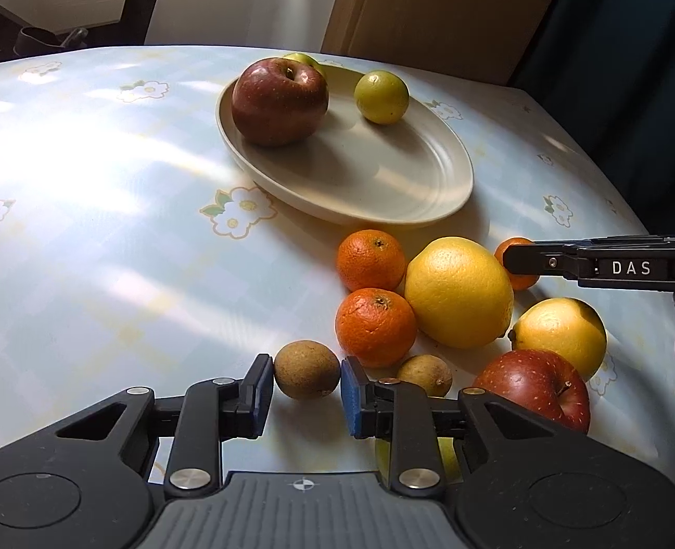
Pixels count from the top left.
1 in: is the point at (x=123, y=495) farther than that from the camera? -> yes
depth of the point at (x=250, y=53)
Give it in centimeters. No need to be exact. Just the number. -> 37
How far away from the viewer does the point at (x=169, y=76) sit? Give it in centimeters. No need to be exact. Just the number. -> 30
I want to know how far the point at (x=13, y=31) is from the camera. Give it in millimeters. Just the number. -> 426
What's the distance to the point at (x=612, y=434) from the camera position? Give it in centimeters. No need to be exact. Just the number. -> 21
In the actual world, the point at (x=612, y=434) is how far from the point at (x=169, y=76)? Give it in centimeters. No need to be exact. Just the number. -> 47
